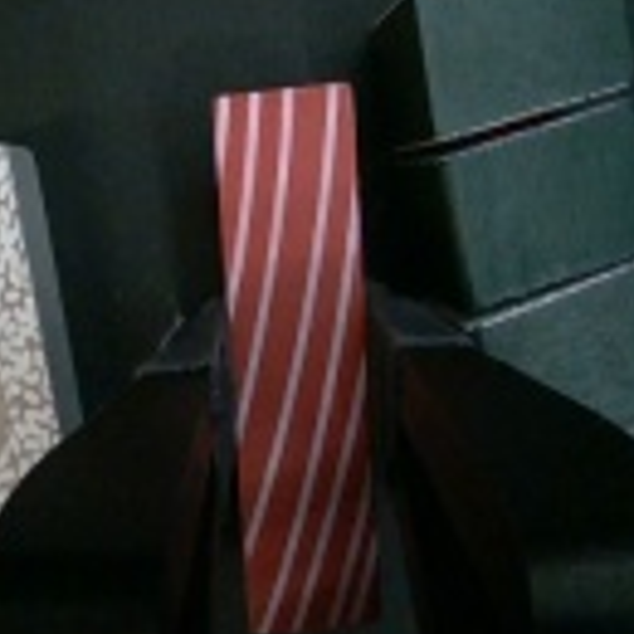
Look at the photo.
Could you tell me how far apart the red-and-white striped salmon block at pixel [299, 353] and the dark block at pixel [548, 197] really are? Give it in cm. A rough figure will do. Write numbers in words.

Five centimetres

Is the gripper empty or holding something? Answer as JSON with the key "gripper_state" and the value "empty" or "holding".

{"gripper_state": "holding"}

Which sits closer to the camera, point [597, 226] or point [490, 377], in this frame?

Point [490, 377]

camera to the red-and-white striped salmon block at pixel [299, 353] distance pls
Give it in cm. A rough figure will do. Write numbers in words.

Thirteen centimetres

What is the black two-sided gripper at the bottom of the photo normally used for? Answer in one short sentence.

It is used for picking up and moving objects.

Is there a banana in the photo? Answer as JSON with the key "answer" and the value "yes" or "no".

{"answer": "no"}

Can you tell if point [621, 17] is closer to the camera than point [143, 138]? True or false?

True

